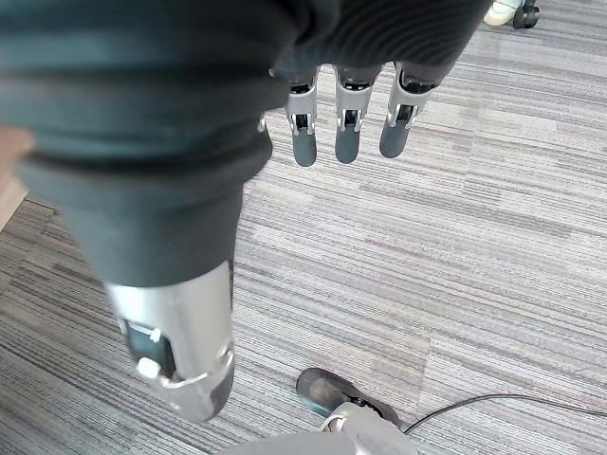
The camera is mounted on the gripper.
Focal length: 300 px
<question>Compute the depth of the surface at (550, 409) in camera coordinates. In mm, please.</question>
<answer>It's about 475 millimetres away.</answer>
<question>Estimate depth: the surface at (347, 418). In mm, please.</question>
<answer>Close to 375 millimetres.</answer>
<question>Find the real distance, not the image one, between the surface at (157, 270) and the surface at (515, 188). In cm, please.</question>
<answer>Straight line: 73.7 centimetres.</answer>
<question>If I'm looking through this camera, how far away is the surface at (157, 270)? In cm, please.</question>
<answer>Looks like 5.8 centimetres.</answer>
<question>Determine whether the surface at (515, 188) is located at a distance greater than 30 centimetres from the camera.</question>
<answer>yes</answer>
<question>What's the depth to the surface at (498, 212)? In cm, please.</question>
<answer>It's about 59.1 centimetres away.</answer>
